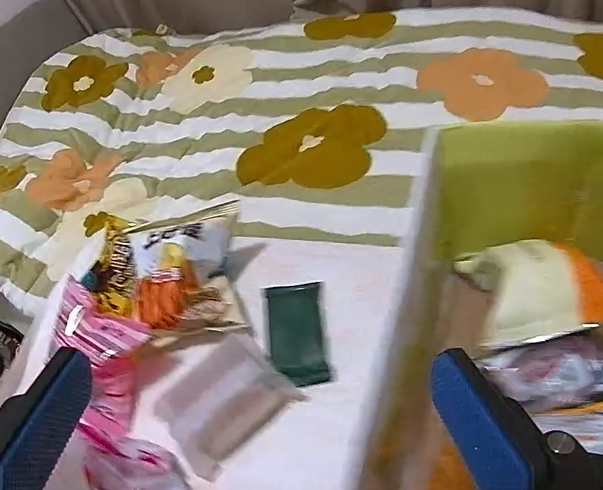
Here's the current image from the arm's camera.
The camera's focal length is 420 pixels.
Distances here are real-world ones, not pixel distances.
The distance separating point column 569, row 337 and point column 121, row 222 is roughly 422 mm.
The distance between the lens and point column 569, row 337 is 212 mm.
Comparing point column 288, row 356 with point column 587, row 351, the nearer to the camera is point column 587, row 351.
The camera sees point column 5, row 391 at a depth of 351 mm.
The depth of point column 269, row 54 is 1057 mm.
